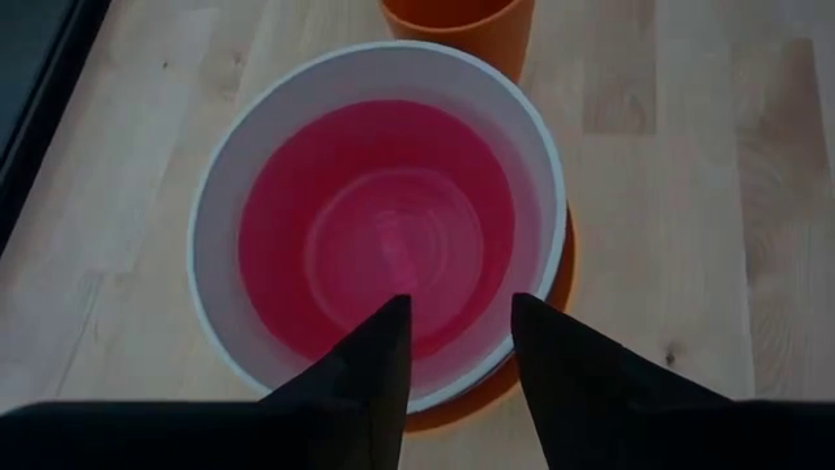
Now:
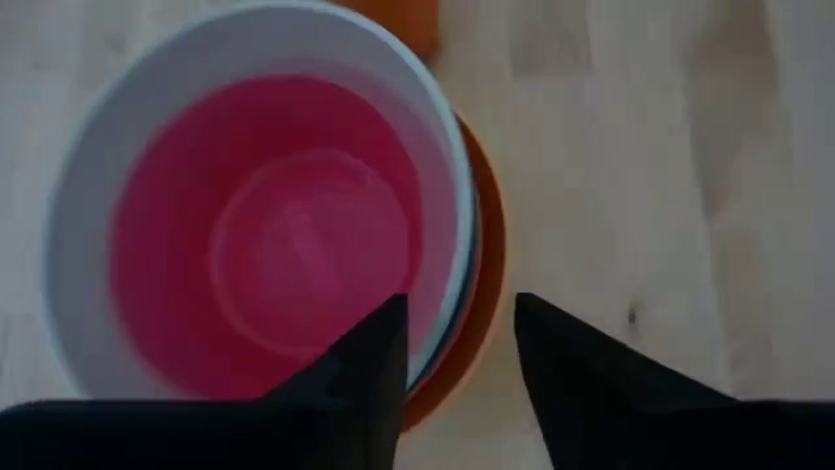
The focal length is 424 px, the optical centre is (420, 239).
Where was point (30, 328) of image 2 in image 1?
[82, 303]
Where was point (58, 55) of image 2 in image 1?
[139, 65]
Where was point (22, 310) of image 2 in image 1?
[77, 286]
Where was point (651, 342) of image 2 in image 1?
hidden
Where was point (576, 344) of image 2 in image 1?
on the gripper
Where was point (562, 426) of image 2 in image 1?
on the gripper
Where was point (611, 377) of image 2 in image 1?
on the gripper
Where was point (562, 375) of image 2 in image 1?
on the gripper
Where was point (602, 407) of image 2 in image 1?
on the gripper
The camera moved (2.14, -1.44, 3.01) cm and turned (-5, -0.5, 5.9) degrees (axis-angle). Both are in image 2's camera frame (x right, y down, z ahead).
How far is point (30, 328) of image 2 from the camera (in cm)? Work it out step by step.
Same point in image 1: (82, 303)
Lens distortion: small
With the camera's turn undone = (82, 303) rotated by (5, 0.5, -5.9) degrees = (99, 299)
Disparity in x = 99 - 30 = 69 px
Pixels from centre = 99 - 420 = -321 px
Depth = (focal length · move right - pixels from centre · move ahead) / disparity = (424 · 2.14 - (-321) · 3.01) / 69 = (907.36 - (-966.21)) / 69 = 1873.57 / 69 = 27.2 cm
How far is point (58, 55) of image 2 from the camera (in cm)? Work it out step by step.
Same point in image 1: (139, 65)
Lens distortion: small
With the camera's turn undone = (139, 65) rotated by (5, 0.5, -5.9) degrees = (115, 53)
Disparity in x = 115 - 58 = 57 px
Pixels from centre = 115 - 420 = -305 px
Depth = (focal length · move right - pixels from centre · move ahead) / disparity = (424 · 2.14 - (-305) · 3.01) / 57 = (907.36 - (-918.05)) / 57 = 1825.41 / 57 = 32.0 cm
